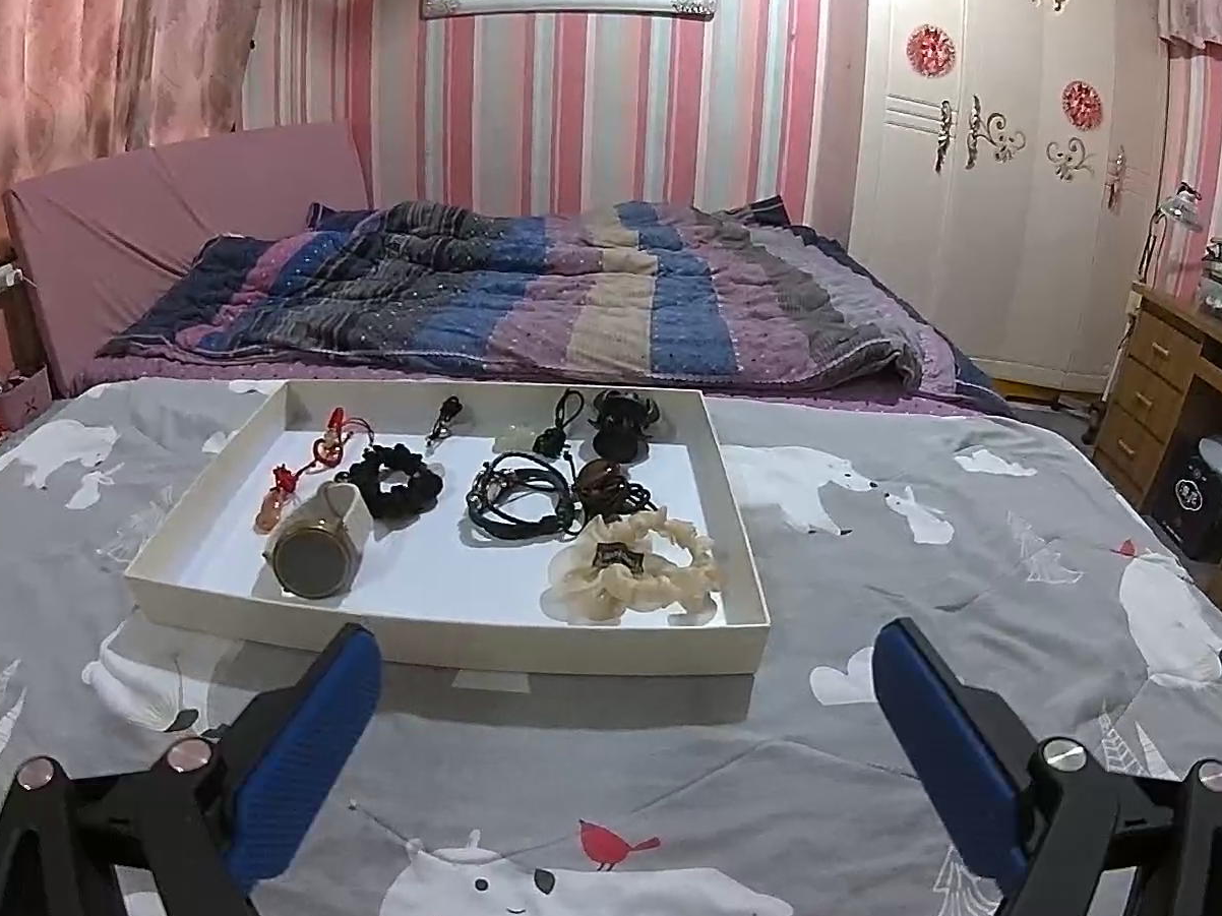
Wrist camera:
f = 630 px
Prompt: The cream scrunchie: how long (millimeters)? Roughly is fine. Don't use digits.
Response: ninety millimetres

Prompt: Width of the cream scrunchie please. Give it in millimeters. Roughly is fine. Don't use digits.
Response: fifty millimetres

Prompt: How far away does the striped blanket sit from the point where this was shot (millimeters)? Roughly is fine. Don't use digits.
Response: one thousand five hundred twenty-five millimetres

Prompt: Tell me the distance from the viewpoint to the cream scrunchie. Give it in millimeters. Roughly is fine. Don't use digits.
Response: three hundred eight millimetres

